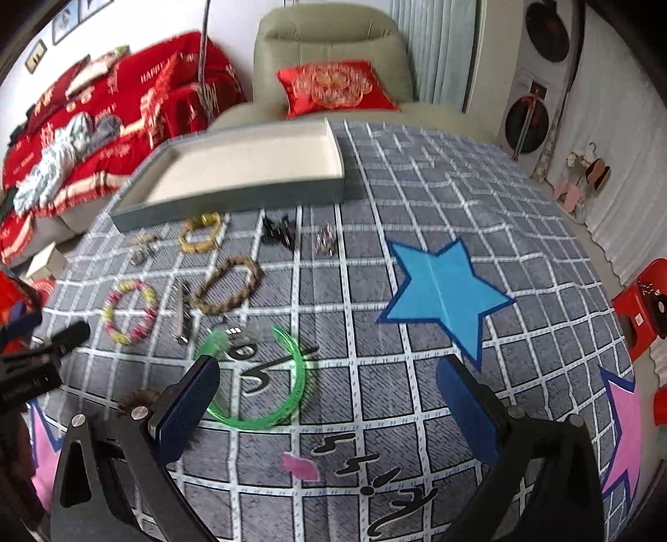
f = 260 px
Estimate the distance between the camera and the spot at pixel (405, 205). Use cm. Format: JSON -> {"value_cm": 26.6}
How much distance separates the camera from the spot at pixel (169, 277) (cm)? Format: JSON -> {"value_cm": 20.8}
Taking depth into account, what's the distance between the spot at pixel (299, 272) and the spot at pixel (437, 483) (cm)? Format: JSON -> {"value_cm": 18.8}
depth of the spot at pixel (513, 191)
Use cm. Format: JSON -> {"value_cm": 31.1}
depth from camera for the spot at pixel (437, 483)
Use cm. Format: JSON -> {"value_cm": 11.2}
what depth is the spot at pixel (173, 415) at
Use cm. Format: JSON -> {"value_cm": 6.3}
